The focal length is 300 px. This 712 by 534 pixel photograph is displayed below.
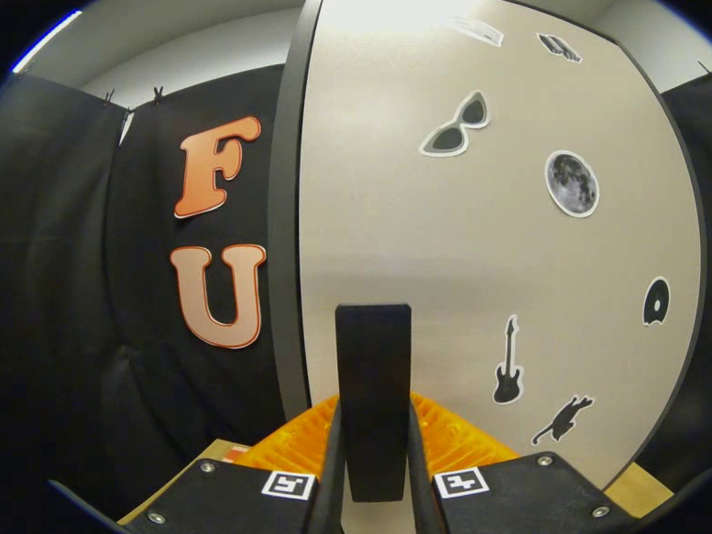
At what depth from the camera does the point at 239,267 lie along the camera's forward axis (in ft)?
2.321

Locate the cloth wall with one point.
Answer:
(52, 251)

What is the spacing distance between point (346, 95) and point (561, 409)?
0.274 meters

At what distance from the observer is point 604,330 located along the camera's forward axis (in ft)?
0.480

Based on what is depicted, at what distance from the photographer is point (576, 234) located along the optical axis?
0.477ft

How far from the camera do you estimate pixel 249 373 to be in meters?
0.729

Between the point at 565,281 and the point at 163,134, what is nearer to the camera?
the point at 565,281

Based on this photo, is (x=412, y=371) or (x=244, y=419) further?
(x=244, y=419)

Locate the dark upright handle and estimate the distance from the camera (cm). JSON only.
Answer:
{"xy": [373, 397], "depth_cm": 11.4}

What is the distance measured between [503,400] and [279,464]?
139mm

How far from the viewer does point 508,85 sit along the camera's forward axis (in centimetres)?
14.4

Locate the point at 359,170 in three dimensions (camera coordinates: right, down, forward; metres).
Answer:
(0.001, -0.058, 0.150)

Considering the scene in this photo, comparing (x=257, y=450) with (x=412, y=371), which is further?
(x=412, y=371)

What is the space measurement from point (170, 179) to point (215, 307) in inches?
18.15

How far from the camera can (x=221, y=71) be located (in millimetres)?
744

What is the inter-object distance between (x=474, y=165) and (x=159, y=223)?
34.95 inches

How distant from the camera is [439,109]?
147 mm

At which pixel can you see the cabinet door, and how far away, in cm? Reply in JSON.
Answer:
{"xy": [492, 241], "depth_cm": 14.8}

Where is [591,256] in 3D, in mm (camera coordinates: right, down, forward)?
(146, -9, 145)

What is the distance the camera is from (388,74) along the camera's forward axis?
0.148 meters
